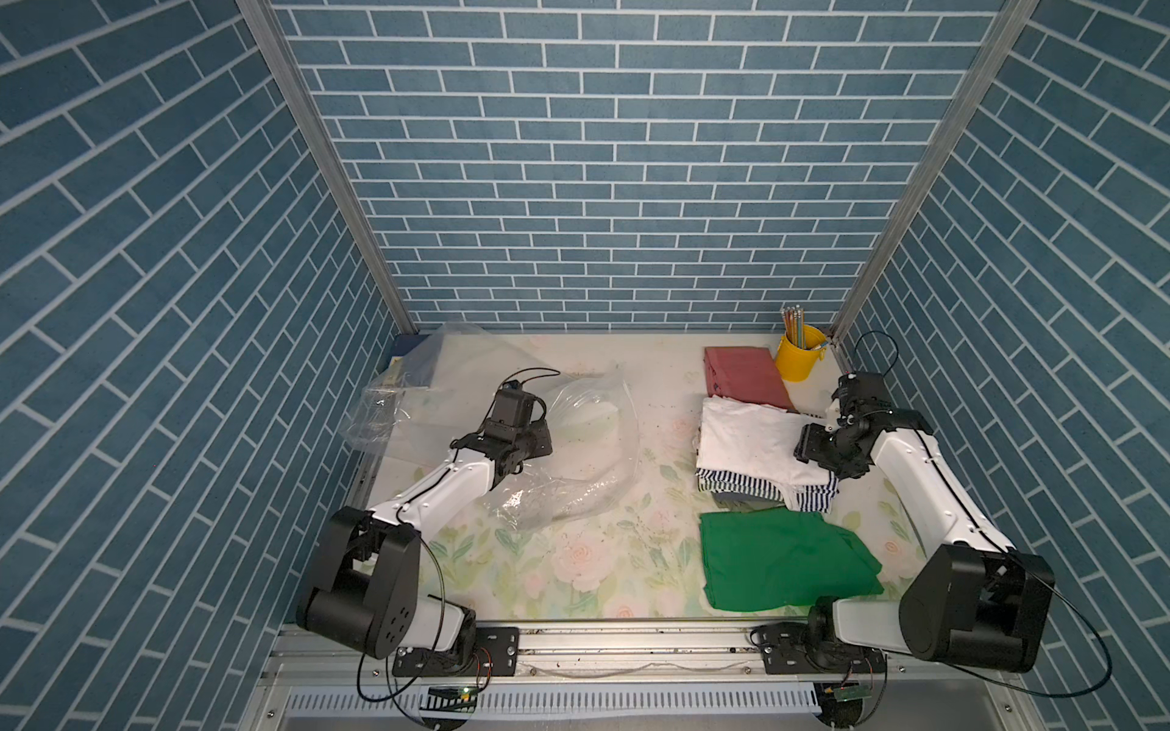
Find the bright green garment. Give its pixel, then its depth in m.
(758, 558), 0.849 m
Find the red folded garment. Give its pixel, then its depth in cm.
(752, 374), 113.1 cm
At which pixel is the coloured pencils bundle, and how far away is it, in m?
(793, 316), 1.043 m
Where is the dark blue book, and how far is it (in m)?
(414, 357), 1.153 m
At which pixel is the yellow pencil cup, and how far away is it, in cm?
(795, 365), 112.7 cm
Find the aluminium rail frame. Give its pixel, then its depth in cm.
(614, 677), 73.2 cm
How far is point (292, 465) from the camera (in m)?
0.798
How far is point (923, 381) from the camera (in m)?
0.940
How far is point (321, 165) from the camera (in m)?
0.879
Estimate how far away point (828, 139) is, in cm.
87.5
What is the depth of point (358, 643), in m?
0.423
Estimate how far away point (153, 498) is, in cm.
55.2
